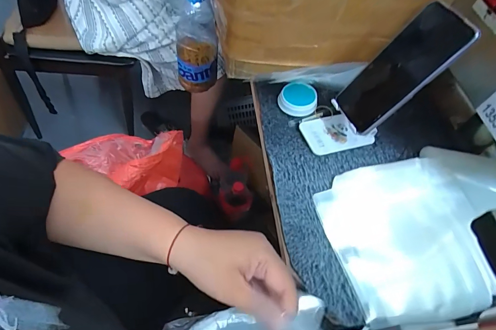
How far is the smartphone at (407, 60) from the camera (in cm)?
40.0
